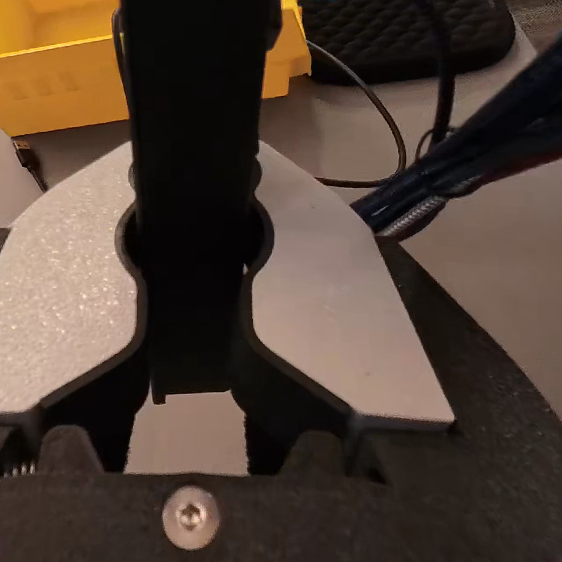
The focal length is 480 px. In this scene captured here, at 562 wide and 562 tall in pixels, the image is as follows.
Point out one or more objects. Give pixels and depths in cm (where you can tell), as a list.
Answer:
- black padded mat (476, 19): 40.7 cm
- yellow bin (27, 33): 44.3 cm
- grey bench (525, 351)

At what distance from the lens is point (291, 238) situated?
0.095 meters

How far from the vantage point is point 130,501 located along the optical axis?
0.178 ft

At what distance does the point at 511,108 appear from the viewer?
9.8 centimetres

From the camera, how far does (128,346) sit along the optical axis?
0.072m

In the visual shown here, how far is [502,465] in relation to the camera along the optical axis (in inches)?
2.74

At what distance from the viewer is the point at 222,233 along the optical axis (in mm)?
91

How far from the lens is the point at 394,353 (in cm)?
7.9
